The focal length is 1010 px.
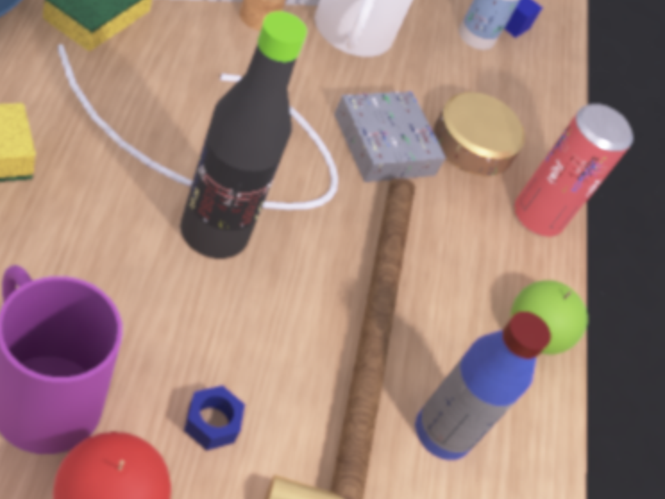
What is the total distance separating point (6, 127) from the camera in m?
0.803

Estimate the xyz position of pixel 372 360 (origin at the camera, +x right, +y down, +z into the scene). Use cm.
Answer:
(3.1, 8.6, 78.8)

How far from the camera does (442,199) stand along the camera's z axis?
3.109 feet

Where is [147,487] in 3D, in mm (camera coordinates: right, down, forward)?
(-116, 148, 635)

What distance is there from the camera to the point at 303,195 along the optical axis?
0.899 m

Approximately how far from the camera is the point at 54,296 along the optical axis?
670 millimetres

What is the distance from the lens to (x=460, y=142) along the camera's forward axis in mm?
954

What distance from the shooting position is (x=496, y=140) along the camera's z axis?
0.965 m

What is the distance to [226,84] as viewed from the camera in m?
0.952

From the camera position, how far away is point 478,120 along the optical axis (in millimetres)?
974

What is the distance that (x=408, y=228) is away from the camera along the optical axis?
2.913ft
